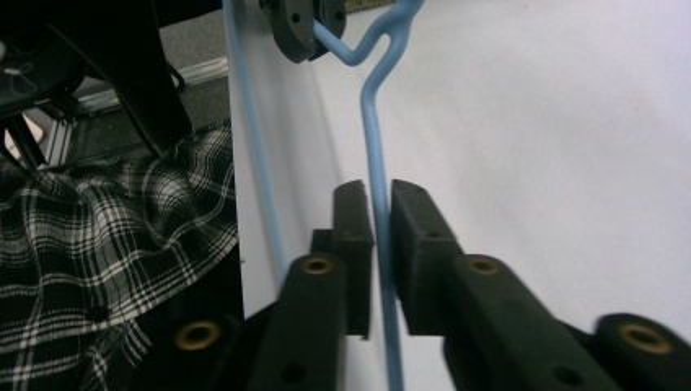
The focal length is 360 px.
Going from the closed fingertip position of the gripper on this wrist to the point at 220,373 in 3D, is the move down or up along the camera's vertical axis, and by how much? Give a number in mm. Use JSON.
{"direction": "down", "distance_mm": 19}

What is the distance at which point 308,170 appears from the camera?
262 millimetres

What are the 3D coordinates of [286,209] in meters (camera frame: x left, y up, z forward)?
(0.042, -0.010, 0.251)

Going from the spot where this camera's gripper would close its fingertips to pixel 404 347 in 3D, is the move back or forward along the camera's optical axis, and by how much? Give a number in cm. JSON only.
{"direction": "forward", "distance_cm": 8.9}

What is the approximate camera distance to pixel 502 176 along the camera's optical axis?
23.8 centimetres

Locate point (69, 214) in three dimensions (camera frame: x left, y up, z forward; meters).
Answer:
(0.211, -0.015, 0.269)

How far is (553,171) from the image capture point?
0.770 ft

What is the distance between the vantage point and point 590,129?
0.244 meters

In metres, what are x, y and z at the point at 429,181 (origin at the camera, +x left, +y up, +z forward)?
(-0.058, 0.009, 0.244)

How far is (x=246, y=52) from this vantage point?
1.066 feet

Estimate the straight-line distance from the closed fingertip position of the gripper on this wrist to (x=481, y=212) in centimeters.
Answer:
14.2

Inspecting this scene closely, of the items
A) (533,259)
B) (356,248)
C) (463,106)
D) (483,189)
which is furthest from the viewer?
(463,106)

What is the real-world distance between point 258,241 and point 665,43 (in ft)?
1.104

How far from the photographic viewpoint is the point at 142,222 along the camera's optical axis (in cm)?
28.4

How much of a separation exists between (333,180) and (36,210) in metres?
0.217

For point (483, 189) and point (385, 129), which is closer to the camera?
point (483, 189)

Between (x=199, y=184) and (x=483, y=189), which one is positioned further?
(x=199, y=184)

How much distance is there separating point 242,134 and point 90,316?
0.162 meters

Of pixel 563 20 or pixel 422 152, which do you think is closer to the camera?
pixel 422 152

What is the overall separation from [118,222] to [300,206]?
0.461ft

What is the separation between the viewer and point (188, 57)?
1288mm

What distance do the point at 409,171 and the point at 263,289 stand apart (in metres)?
0.127

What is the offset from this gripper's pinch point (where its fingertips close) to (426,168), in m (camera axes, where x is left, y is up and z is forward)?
(-0.048, 0.025, 0.137)

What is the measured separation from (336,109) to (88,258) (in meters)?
0.213

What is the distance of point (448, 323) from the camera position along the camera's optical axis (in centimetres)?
7.3

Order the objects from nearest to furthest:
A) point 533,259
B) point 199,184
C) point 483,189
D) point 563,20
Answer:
point 533,259 → point 483,189 → point 563,20 → point 199,184

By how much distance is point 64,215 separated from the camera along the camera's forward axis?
0.873ft
